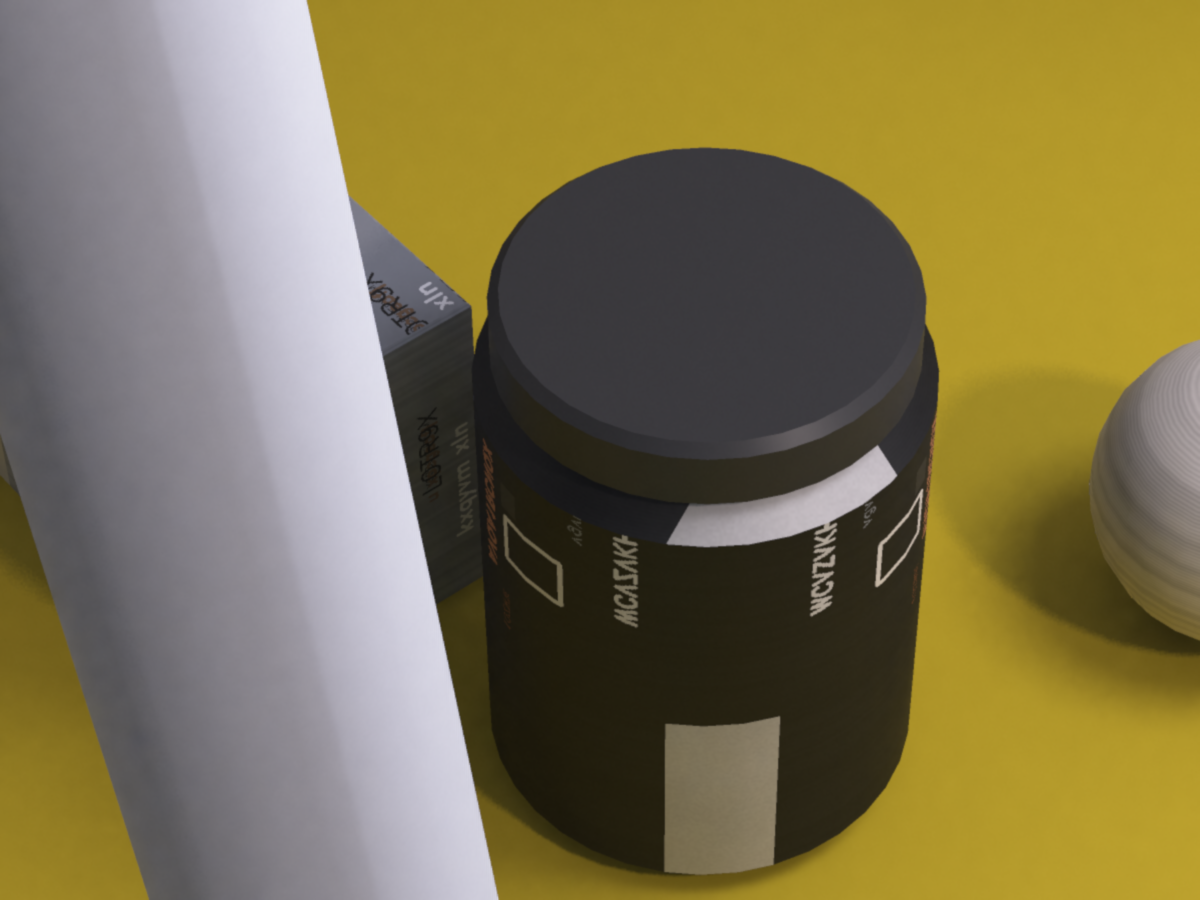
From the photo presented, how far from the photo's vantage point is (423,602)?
373mm

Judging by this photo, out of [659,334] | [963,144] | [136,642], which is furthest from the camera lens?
[963,144]

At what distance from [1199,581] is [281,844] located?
1.034 ft

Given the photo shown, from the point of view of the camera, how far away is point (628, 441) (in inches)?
22.29

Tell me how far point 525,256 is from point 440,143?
0.660 feet

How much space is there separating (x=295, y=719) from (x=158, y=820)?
0.084 ft

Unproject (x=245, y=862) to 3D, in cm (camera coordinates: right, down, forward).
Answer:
(-3.9, 4.5, 37.8)

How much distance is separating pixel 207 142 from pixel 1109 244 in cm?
47.5

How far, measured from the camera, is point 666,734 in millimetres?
614

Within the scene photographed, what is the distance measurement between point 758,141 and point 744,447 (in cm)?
23.6

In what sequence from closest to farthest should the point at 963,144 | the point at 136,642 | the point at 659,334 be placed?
1. the point at 136,642
2. the point at 659,334
3. the point at 963,144

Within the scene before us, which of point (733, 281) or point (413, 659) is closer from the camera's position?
point (413, 659)

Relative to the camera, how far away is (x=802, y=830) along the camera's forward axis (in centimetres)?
64.2

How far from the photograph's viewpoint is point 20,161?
313 millimetres

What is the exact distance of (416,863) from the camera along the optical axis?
0.387m

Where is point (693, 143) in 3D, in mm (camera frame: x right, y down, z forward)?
(21, -70, 790)

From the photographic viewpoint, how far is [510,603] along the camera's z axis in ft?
2.024

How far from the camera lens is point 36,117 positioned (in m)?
0.309

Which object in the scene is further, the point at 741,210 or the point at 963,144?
the point at 963,144

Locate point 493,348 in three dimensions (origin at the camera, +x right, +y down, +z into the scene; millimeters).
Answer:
(-18, -17, 586)

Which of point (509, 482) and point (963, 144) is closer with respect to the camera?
point (509, 482)

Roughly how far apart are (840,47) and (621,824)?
0.244 metres

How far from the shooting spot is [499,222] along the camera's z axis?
2.535 feet
